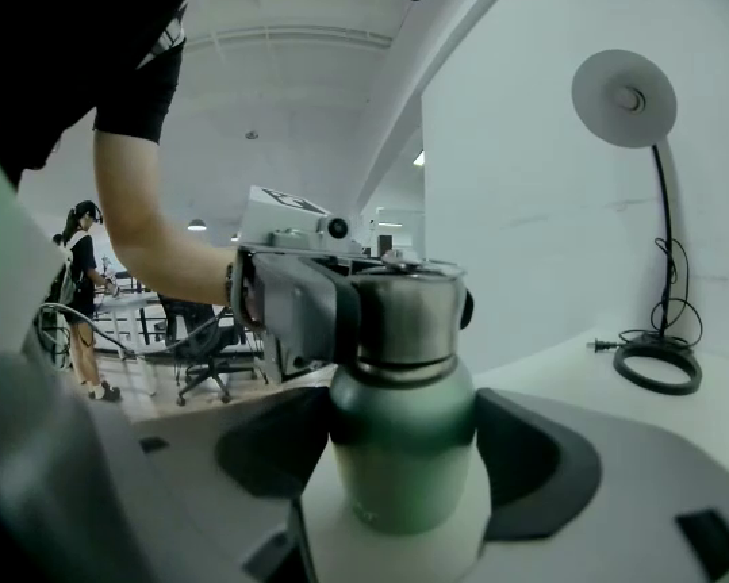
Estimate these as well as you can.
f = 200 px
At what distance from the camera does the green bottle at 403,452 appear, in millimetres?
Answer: around 78mm
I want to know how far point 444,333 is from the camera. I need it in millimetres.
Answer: around 80mm
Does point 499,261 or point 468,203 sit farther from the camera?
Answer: point 468,203
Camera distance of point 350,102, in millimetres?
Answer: around 2596mm
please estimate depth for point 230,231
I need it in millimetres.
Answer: around 4913mm
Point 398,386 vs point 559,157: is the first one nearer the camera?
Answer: yes
